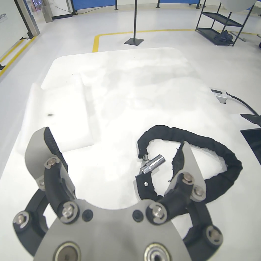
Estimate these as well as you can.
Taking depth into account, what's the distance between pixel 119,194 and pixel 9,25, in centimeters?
371.1 cm
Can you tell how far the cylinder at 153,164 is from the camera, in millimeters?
228 mm
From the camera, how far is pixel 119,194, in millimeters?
226 mm
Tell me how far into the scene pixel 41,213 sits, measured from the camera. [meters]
0.067 m
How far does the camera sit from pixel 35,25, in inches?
100.6 in
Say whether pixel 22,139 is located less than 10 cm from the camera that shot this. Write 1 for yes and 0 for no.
0
